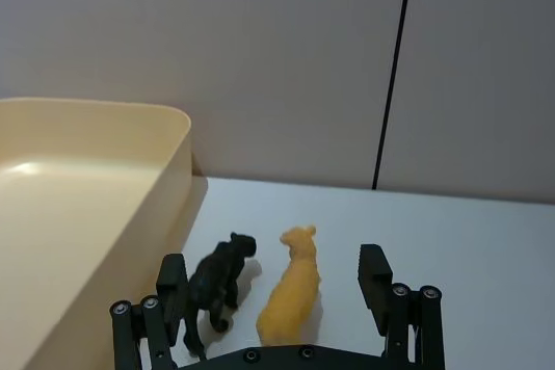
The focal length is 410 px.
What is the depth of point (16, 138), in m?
0.449
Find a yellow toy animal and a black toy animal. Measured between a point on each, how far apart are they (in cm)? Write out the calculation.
Yellow toy animal: at (290, 304), depth ≈ 25.6 cm
Black toy animal: at (212, 286), depth ≈ 28.4 cm
Difference across the image ≈ 5.3 cm
Depth difference = 28.4 - 25.6 = 2.8 cm
Straight-line distance = √(difference across the image² + depth difference²) = √(5.3² + 2.8²) = 6.0 cm
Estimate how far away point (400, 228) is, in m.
0.405
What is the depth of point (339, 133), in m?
0.433
